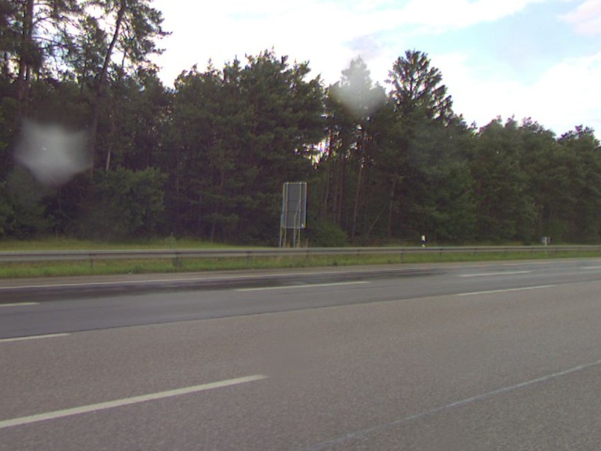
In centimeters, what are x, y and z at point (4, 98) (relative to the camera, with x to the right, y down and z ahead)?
(-1436, -606, 3409)

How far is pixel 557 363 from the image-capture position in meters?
9.13

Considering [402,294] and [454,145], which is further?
[454,145]

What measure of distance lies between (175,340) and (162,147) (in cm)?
4086

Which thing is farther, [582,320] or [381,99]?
[381,99]

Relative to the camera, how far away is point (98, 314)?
12.3 metres

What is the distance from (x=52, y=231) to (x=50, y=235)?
208 inches

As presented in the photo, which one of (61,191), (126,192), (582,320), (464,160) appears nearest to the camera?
(582,320)

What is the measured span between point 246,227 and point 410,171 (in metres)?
19.0

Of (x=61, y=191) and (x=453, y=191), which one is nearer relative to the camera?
(x=61, y=191)

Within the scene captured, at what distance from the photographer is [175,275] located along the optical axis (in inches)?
899

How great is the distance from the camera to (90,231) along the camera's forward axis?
132 ft

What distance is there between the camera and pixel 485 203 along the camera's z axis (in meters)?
72.1

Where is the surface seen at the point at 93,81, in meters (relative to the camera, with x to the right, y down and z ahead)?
(-13.47, -9.11, 46.78)

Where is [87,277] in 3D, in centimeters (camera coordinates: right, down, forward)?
(-613, 147, 2062)

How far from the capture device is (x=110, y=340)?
31.4 feet

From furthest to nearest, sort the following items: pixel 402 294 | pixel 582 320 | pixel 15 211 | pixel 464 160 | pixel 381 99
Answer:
pixel 464 160, pixel 381 99, pixel 15 211, pixel 402 294, pixel 582 320

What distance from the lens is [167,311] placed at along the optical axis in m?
12.9

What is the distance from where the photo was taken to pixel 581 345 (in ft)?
35.3

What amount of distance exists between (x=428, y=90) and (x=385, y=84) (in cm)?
399

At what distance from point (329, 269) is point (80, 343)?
19.7 metres

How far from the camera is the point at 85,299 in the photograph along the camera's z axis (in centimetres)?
1493

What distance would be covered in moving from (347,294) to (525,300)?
373 cm
